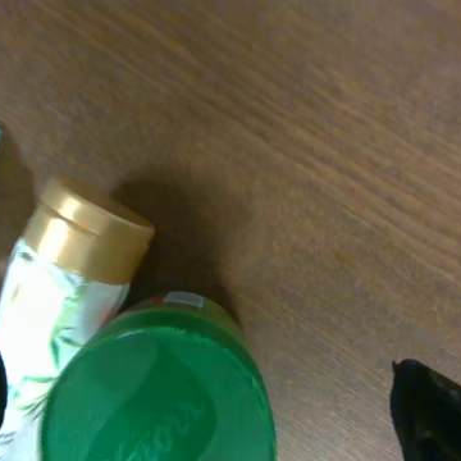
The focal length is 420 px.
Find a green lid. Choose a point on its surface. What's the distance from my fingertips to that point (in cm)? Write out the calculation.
Where the fingertips would meet: pixel (186, 381), depth ≈ 9.5 cm
Green lid: pixel (158, 397), depth ≈ 11.3 cm
Forward = object depth - fingertip depth = 11.3 - 9.5 = 1.8 cm
Right of the fingertips ≈ -0.8 cm
Down from the fingertips ≈ 1.1 cm
Straight-line distance = √(forward² + right² + down²) = √(1.8² + (-0.8)² + 1.1²) = 2.3 cm
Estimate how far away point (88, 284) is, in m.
0.153
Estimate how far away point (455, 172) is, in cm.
19.5
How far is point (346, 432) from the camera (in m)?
0.192
